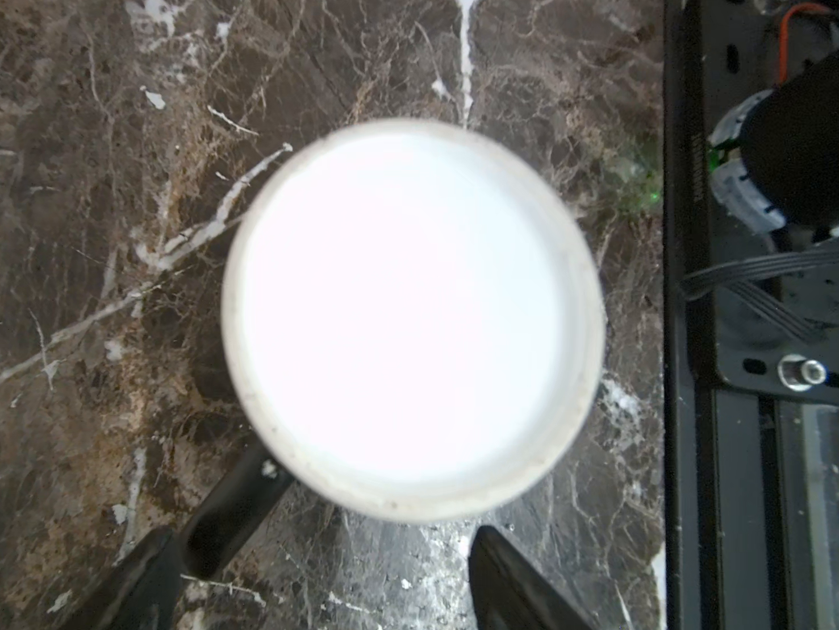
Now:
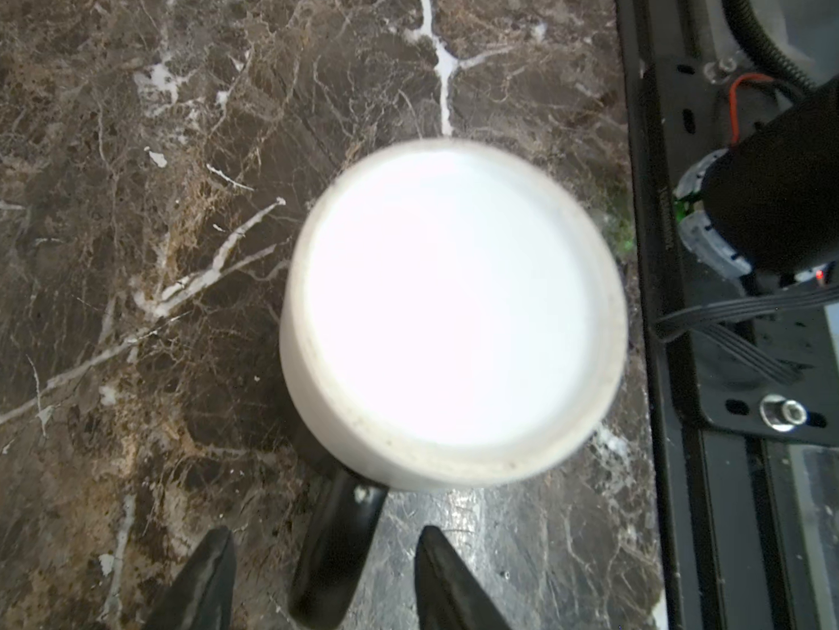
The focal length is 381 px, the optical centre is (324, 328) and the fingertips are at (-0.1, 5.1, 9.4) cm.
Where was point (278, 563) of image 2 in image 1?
[287, 514]
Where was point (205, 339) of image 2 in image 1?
[211, 293]
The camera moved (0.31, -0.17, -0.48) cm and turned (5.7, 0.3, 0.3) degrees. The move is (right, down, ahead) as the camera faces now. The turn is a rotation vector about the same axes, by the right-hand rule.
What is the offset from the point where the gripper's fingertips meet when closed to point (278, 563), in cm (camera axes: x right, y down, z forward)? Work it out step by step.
Match in image 1: (287, 514)
Lens distortion: small
Corrected for the turn = (287, 514) rotated by (-5.7, -0.3, -0.3) degrees = (284, 564)
Parallax in x = 284 - 278 = 6 px, too small to triangulate
Depth ≈ 15.1 cm
Right of the camera ≈ -1.8 cm
Down from the camera ≈ 8.7 cm
Offset = (right, down, depth) - fingertips = (-1.8, 8.7, 15.1) - (-0.1, 5.1, 9.4) = (-1.7, 3.6, 5.7) cm
Between the fingers? no
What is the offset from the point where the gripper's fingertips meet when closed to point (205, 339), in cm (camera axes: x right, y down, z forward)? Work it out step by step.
Match in image 1: (211, 293)
Lens distortion: small
Corrected for the turn = (211, 293) rotated by (-5.7, -0.3, -0.3) degrees = (209, 332)
Parallax in y = 332 - 339 = -7 px, too small to triangulate
Depth ≈ 17.3 cm
Right of the camera = (x - centre x) · depth / focal length = (205 - 324) · 17.3 / 381 = -5.4 cm
Down from the camera = (y - centre y) · depth / focal length = (339 - 328) · 17.3 / 381 = 0.5 cm
Offset = (right, down, depth) - fingertips = (-5.4, 0.5, 17.3) - (-0.1, 5.1, 9.4) = (-5.3, -4.6, 7.9) cm
Between the fingers? no
